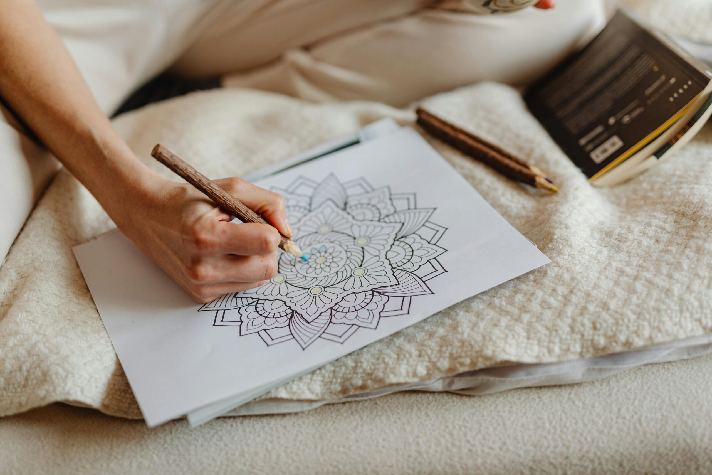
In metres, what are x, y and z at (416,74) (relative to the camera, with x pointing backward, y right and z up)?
(-0.67, 0.09, 0.24)

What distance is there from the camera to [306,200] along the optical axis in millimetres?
528

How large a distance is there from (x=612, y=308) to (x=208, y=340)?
348 mm

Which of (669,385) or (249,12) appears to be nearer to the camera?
(669,385)

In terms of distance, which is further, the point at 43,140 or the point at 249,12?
the point at 249,12

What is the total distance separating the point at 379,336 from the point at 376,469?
10 centimetres

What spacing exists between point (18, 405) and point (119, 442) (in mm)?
90

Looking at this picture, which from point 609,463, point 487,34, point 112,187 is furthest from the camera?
point 487,34

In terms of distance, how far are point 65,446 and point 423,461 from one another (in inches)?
11.5

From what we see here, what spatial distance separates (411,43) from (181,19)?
0.34 metres

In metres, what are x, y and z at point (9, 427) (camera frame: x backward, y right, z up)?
(-0.38, -0.30, -0.16)

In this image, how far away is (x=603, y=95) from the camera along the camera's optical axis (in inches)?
23.3

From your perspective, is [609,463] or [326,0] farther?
[326,0]

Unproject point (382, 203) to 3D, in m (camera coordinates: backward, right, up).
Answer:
(-0.51, 0.03, 0.04)

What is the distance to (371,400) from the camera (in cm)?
39

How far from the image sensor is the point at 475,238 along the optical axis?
447 mm

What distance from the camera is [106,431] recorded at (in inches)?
14.8

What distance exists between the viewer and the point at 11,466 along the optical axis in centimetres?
36

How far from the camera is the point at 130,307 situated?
1.40 feet

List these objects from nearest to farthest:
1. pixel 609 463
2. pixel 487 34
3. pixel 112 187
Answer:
pixel 609 463
pixel 112 187
pixel 487 34

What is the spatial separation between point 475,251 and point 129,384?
13.1 inches

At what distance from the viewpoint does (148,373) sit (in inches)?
14.7
